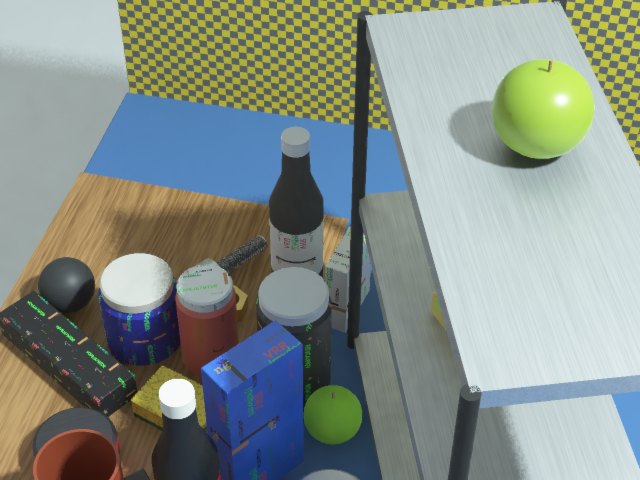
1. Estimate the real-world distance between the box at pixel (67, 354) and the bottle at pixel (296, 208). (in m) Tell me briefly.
The distance is about 0.29 meters.
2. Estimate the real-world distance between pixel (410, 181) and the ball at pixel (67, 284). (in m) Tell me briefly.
The distance is about 0.57 meters.
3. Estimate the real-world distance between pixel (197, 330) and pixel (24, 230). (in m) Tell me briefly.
The distance is about 1.27 meters.
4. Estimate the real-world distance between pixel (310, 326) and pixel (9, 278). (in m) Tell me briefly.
The distance is about 1.29 meters.
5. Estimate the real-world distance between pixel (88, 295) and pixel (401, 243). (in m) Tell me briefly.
The distance is about 0.41 meters.
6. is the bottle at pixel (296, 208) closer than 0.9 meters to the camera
Nope.
